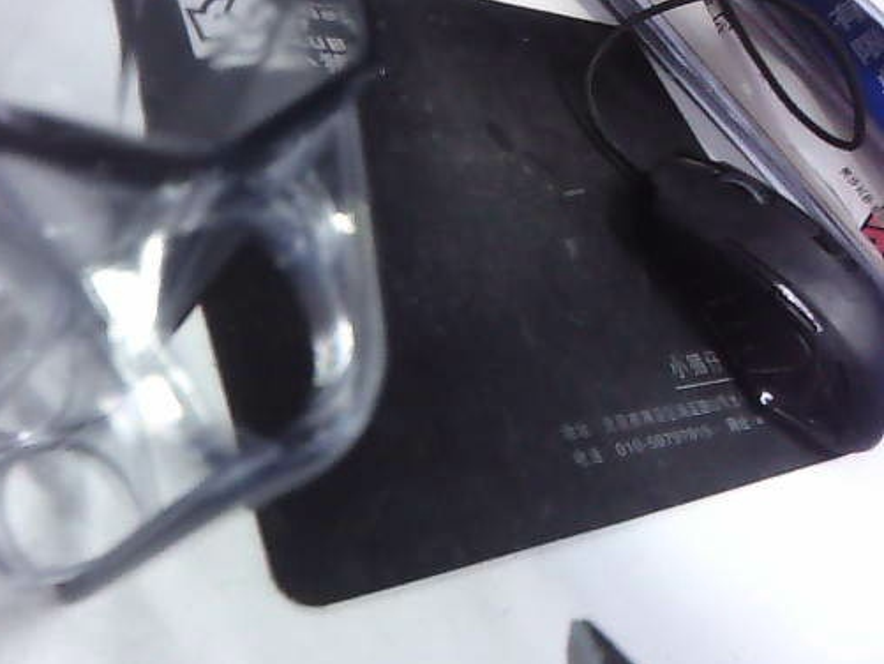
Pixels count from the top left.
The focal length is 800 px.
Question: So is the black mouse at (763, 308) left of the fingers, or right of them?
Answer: right

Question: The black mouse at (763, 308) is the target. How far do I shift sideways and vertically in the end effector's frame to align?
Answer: 5.8 inches to the right, then 1.9 inches down

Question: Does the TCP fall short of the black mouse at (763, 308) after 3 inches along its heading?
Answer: yes

